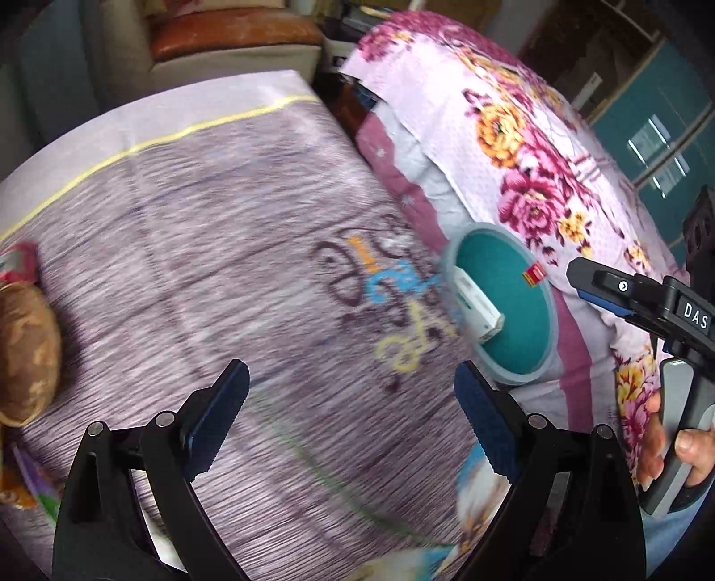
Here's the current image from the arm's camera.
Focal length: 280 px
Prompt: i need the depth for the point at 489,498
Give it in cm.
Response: Roughly 15.8cm.

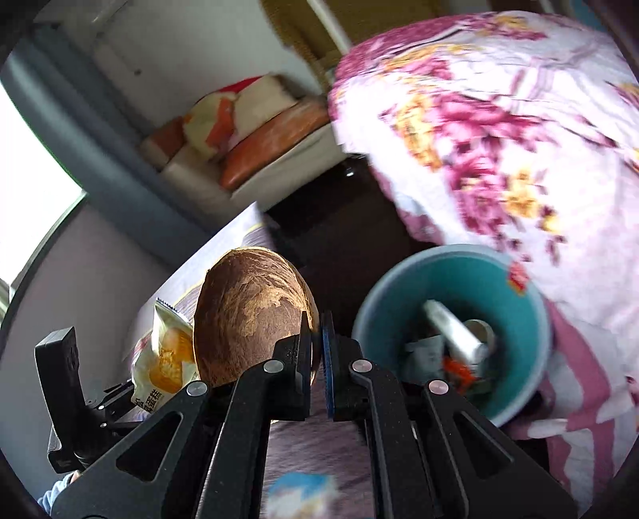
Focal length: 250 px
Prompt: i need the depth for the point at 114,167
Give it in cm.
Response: Roughly 73.1cm.

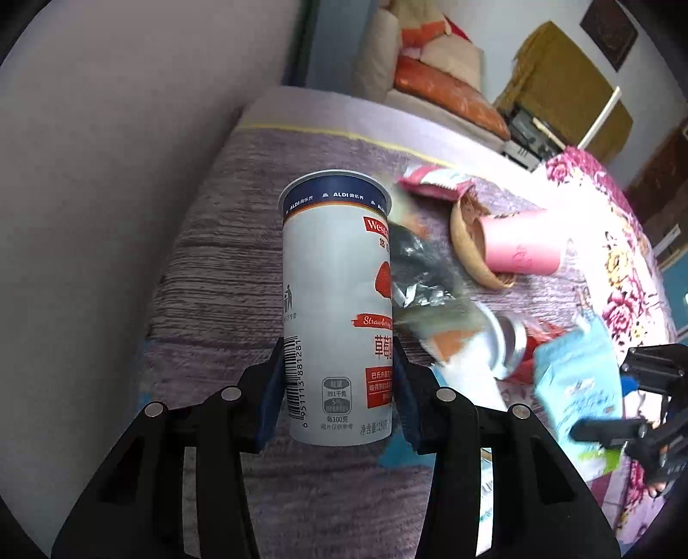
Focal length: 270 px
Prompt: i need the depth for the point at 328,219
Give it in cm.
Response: Roughly 10.9cm.

